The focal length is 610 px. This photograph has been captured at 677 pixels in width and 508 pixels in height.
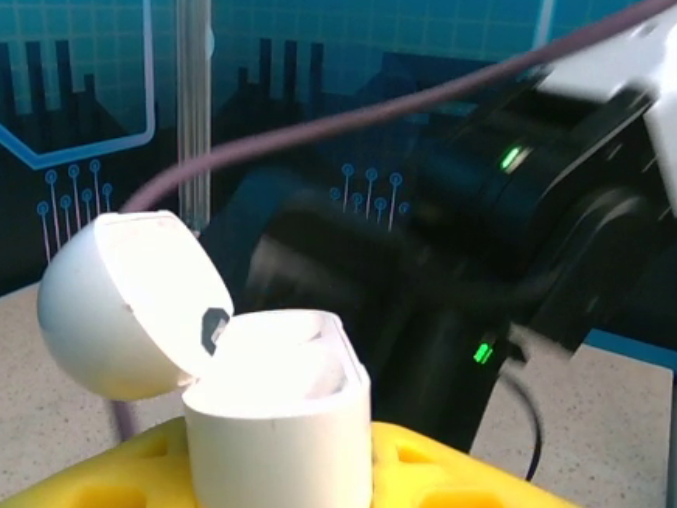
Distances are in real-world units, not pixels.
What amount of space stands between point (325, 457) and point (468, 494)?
0.78 inches

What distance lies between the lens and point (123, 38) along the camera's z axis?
80.6 centimetres

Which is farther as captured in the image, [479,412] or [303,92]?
[303,92]

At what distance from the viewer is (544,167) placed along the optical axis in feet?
0.658

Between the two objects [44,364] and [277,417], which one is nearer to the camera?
[277,417]

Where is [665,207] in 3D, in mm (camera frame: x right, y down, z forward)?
(112, -16, 218)

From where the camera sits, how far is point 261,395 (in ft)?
0.217

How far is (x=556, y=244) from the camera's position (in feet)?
0.647

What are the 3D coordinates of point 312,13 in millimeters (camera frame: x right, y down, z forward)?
(-35, -329, 817)

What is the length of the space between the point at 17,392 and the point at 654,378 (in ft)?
2.091

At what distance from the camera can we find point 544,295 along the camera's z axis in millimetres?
196

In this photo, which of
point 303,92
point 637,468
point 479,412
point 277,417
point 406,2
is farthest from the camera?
point 303,92

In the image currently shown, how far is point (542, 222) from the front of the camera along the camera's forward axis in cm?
19.7

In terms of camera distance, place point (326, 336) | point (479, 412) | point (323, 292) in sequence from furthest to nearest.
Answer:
point (479, 412) → point (323, 292) → point (326, 336)

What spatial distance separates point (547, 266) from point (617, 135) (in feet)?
0.153

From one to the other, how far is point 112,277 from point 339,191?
32.72 inches

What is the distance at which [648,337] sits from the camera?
2.453ft

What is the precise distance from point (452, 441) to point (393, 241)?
0.079 metres

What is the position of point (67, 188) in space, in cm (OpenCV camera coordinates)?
(-36.7, -8.8, 78.6)

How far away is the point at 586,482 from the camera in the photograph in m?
0.507

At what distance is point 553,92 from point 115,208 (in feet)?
2.503

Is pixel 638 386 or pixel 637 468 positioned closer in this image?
pixel 637 468

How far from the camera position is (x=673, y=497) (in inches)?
19.90
